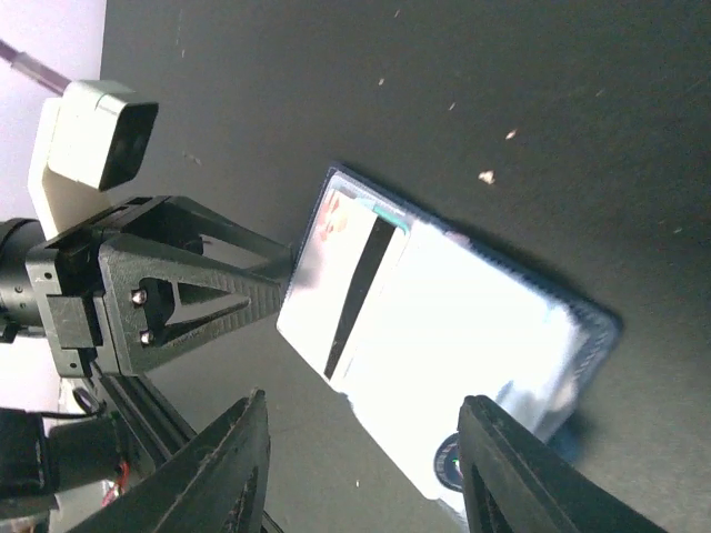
(1) depth of the spot at [410, 511]
In mm, please.
Solution: 197
(2) The spot at [672, 414] is how far from the camera in mm?
Solution: 129
(3) Depth estimate for the spot at [432, 43], please. In mm, please.
Solution: 194
(4) What distance separates the spot at [351, 278] from the camera in mm?
Solution: 210
(5) the depth at the spot at [156, 67] in mm?
Solution: 432
(6) Which one is closer up, the spot at [708, 335] or the spot at [356, 436]?
Solution: spot at [708, 335]
(7) How far would I have to move to get from the spot at [156, 67] to the spot at [432, 43] in a straight line in mm?
Solution: 347
